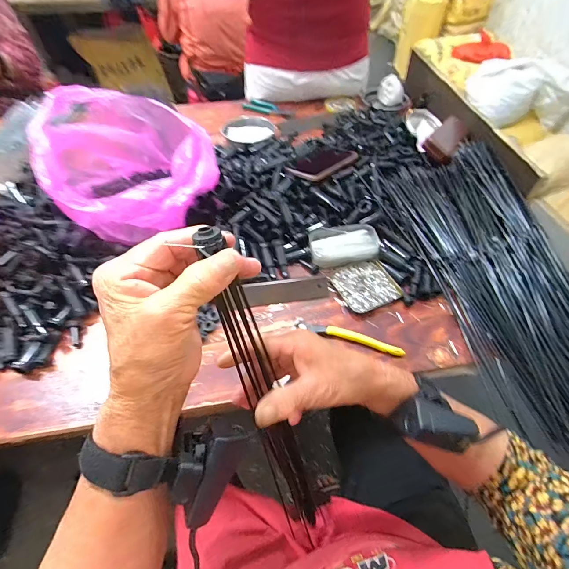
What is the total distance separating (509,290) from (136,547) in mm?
541

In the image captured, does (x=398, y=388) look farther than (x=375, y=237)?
No

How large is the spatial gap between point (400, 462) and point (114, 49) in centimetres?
254.6

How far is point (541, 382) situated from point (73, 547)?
1.711 feet

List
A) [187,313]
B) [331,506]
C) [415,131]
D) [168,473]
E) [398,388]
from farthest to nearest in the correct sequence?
1. [415,131]
2. [331,506]
3. [398,388]
4. [168,473]
5. [187,313]

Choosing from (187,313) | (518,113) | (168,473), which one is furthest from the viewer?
(518,113)

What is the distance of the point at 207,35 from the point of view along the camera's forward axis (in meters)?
1.35

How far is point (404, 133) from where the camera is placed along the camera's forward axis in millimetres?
727

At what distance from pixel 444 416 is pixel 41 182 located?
1.944 ft

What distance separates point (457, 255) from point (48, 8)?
2.25 metres

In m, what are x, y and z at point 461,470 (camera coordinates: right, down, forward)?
(0.177, 0.186, 0.292)

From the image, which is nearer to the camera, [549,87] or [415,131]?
[415,131]

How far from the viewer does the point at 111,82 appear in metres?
2.13

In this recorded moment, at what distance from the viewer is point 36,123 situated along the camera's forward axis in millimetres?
527

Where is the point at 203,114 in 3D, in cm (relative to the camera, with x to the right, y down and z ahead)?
(-22.2, -47.4, 95.1)

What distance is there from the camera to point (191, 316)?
0.659 feet

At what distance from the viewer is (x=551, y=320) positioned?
0.43 m

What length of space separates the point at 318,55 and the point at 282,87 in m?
0.13

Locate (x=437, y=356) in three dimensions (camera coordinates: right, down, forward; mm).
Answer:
(229, 108, 450)

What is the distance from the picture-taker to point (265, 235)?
1.919 ft

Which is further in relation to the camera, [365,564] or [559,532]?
[365,564]

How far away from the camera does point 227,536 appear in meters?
0.48

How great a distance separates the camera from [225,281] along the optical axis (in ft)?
0.70
